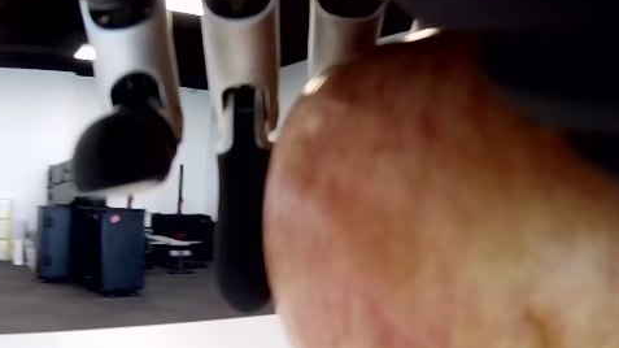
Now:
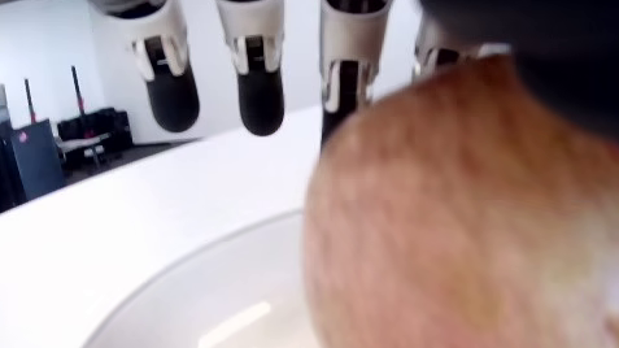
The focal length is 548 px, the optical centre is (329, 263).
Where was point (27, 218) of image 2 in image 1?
out of view
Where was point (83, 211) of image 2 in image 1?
out of view
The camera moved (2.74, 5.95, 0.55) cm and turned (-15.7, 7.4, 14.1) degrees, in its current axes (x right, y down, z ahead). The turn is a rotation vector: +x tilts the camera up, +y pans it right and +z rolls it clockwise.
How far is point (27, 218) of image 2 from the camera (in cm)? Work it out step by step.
In image 1: out of view, so can't triangulate
Estimated depth: about 51.0 cm
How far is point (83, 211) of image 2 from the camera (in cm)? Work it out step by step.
In image 1: out of view, so can't triangulate
Estimated depth: about 48.2 cm
